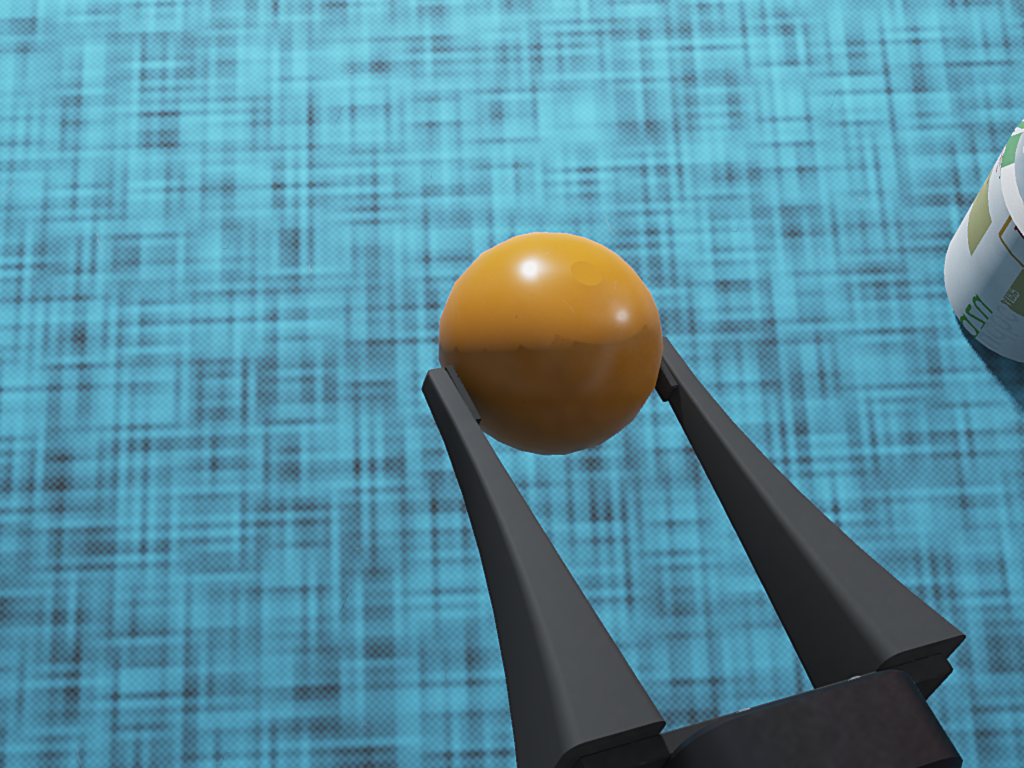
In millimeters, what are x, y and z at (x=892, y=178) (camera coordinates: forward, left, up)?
(704, -147, 79)

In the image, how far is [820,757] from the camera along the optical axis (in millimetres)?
414

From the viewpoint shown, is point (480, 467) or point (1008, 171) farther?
point (1008, 171)

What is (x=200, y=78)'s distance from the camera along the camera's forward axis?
2.349ft

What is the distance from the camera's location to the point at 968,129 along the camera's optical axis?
0.712 meters

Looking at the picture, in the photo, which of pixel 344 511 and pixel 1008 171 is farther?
pixel 344 511

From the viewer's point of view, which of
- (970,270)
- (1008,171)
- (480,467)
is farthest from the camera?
(970,270)

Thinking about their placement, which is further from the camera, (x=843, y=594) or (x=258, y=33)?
(x=258, y=33)

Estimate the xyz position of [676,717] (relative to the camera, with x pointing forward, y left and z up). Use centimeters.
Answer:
(63.3, -5.7, -11.5)

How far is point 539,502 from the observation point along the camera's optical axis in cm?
65.9

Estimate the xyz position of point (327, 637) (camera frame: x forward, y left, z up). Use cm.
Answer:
(64.1, 6.5, -8.9)

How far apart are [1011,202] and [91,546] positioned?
1.114 feet

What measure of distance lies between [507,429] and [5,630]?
245 mm

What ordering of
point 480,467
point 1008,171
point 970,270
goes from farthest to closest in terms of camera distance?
1. point 970,270
2. point 1008,171
3. point 480,467

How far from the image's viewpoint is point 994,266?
631 millimetres

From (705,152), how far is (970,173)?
10.2 cm

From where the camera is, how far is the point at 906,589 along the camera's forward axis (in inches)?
18.62

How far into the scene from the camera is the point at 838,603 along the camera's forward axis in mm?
466

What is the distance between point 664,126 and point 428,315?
12.1 centimetres

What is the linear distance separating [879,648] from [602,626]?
0.242ft

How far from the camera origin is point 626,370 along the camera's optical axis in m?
0.481

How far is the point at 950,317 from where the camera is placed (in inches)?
26.97

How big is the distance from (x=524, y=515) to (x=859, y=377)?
256mm
